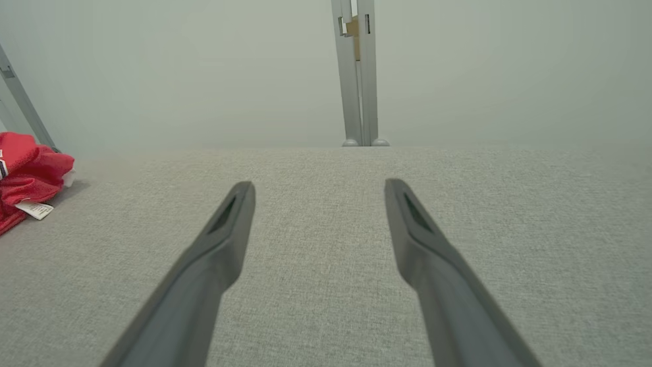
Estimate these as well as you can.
Looking through the camera, the spot at (288, 282) is about two hundred forty-five millimetres away.
Depth comparison of the spot at (45, 39) and the spot at (642, 8): the farther is the spot at (45, 39).
In terms of distance to the camera, between the spot at (346, 228) and the spot at (64, 201) the larger belongs to the spot at (64, 201).
Looking at the spot at (93, 236) and the spot at (502, 282), what sits nearer the lens is the spot at (502, 282).
The real-world distance between the spot at (502, 282) and the spot at (346, 228) is approximately one hundred twenty millimetres.
Measured point to point, the spot at (288, 282) and the spot at (45, 39) are nine hundred eighty-six millimetres apart.
